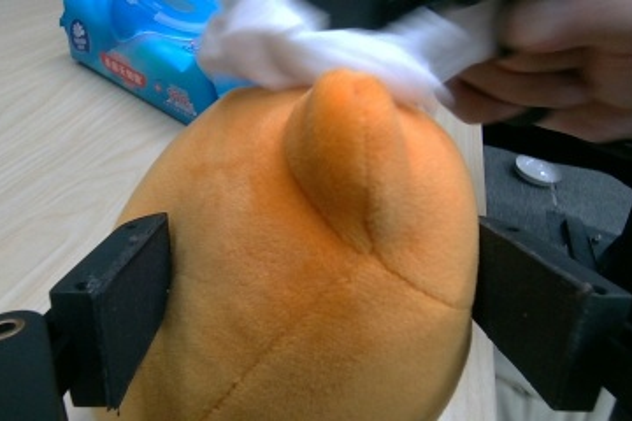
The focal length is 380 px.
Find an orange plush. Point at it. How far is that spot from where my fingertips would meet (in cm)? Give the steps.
Where the fingertips would meet: pixel (313, 236), depth ≈ 11.4 cm
Orange plush: pixel (309, 186), depth ≈ 7.2 cm
Ahead = object depth - fingertip depth = 7.2 - 11.4 = -4.2 cm
Right of the fingertips ≈ -0.4 cm
Down from the fingertips ≈ -1.2 cm
Total distance = sqrt(ahead^2 + right^2 + down^2) = sqrt((-4.2)^2 + (-0.4)^2 + (-1.2)^2) = 4.4 cm
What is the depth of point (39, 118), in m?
0.291
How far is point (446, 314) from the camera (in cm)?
7.3
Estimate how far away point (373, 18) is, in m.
0.104
